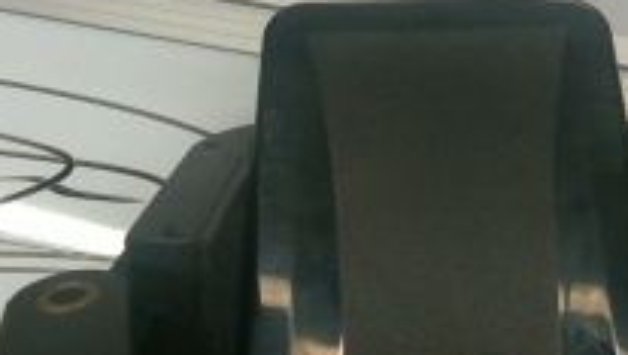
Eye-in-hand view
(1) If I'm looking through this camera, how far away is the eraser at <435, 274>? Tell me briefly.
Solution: That's 7.5 centimetres.
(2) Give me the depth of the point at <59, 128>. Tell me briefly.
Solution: Approximately 12.8 centimetres.
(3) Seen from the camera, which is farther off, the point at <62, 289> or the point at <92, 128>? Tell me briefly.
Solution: The point at <92, 128> is the farther one.
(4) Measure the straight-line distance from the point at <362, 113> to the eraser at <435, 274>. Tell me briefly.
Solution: I get 2.4 centimetres.
